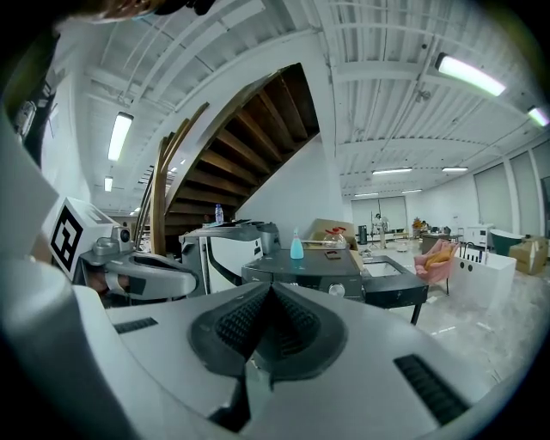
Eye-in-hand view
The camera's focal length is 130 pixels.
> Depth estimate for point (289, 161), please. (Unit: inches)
Around 83.7 in.
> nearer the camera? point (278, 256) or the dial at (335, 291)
The dial at (335, 291).
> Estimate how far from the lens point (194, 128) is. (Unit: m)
Around 1.180 m.
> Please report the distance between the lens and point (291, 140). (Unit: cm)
Around 182.1 cm.
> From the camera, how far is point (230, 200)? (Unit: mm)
Around 2219 mm.
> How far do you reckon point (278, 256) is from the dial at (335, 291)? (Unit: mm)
Around 494 mm.
